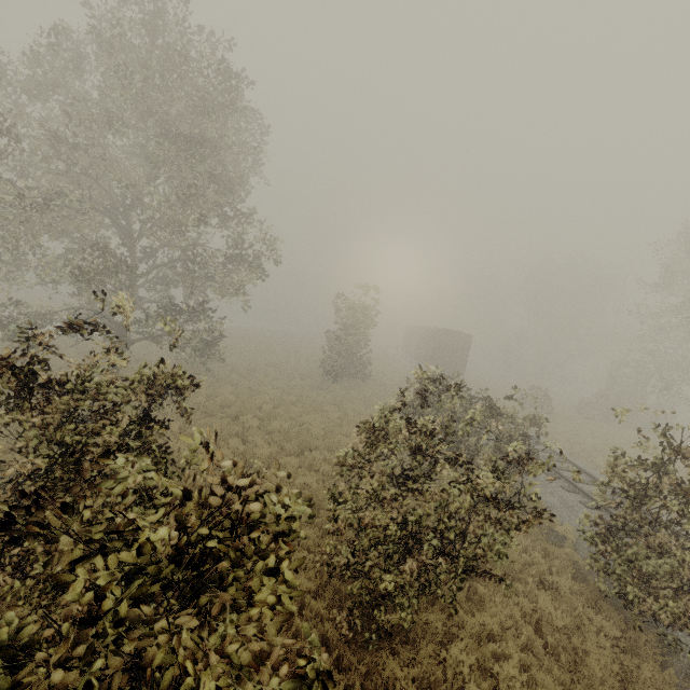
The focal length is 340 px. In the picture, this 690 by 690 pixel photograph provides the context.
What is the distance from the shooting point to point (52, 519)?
296cm

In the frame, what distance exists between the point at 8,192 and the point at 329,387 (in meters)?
16.0

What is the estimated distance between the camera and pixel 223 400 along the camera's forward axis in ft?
49.8

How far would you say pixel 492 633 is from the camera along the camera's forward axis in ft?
19.8

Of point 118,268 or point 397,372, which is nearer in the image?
point 118,268

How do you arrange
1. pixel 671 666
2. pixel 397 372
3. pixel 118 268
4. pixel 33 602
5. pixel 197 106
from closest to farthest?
pixel 33 602
pixel 671 666
pixel 197 106
pixel 118 268
pixel 397 372

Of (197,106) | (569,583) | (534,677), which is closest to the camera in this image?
(534,677)

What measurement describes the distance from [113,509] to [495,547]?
453cm

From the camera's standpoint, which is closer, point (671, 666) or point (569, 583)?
point (671, 666)

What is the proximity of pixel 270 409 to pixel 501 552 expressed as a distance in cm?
1211

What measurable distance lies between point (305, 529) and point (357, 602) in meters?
2.61

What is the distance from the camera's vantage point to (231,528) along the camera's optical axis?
302 cm

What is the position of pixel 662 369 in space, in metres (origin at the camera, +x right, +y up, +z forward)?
(23.34, -1.78, 25.36)

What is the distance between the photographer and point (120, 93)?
10492 millimetres

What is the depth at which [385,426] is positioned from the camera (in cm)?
587

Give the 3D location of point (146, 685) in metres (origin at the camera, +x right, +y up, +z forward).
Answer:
(-1.93, -3.30, 3.35)

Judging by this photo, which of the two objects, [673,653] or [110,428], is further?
[673,653]

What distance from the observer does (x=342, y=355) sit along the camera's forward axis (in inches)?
935

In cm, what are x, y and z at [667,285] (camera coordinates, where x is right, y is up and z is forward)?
(2103, 390, 2247)

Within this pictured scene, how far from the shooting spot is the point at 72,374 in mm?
4133

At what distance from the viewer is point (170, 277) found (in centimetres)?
1728

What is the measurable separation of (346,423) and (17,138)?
13.9m
